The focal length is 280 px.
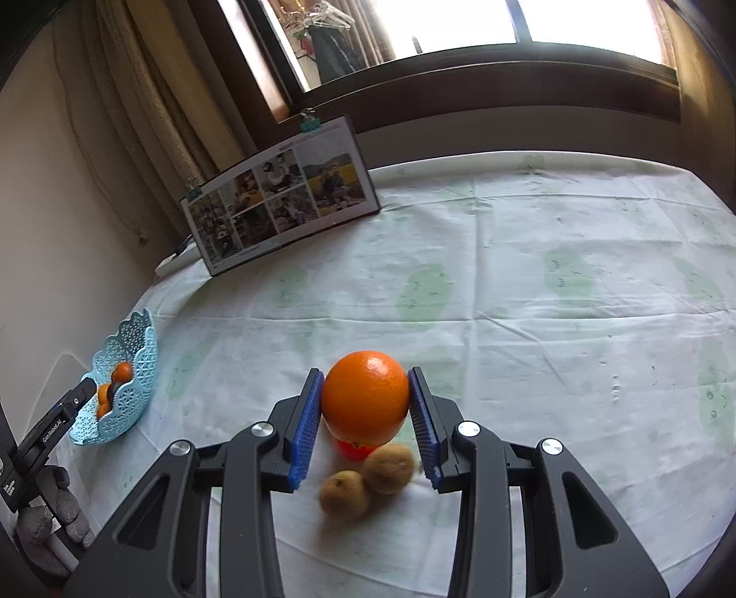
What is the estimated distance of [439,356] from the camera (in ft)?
0.590

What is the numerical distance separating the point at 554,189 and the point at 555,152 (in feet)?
0.306

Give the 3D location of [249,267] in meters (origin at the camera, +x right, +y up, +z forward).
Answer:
(-0.170, 0.052, 0.385)

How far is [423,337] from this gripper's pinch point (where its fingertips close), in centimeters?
7.8

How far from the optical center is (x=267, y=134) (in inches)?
28.01

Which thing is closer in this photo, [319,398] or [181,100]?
[319,398]

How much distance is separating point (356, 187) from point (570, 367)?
320 millimetres

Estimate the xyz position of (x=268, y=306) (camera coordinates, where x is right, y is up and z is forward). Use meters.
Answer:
(-0.105, -0.003, 0.293)

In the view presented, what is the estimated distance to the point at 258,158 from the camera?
337 millimetres

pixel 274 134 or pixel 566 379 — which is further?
pixel 274 134

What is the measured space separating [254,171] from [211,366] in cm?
26.6

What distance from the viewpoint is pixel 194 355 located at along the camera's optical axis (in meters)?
0.280

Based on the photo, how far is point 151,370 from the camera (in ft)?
0.803

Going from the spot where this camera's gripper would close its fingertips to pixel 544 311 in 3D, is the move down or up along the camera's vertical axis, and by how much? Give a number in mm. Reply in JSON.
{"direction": "up", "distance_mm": 31}

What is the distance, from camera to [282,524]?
0.127 meters

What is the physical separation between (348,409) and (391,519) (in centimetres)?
7.9

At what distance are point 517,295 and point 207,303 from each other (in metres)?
0.376

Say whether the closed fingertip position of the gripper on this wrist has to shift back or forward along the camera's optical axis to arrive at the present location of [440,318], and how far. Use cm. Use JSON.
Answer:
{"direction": "forward", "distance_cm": 7.3}

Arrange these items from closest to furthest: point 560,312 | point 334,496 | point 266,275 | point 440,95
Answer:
point 334,496, point 560,312, point 266,275, point 440,95

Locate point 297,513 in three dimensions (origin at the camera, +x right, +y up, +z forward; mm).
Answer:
(-40, -125, 130)

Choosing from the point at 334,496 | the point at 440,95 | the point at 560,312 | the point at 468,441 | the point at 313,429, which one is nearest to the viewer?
the point at 468,441

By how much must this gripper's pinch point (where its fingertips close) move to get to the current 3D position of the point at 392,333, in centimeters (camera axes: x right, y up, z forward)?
(1.8, 1.4, 8.0)

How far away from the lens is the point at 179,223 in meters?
0.812

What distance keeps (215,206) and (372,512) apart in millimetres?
426

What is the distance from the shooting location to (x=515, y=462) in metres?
0.062

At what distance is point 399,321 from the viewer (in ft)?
0.705

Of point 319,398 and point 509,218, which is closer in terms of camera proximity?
point 319,398
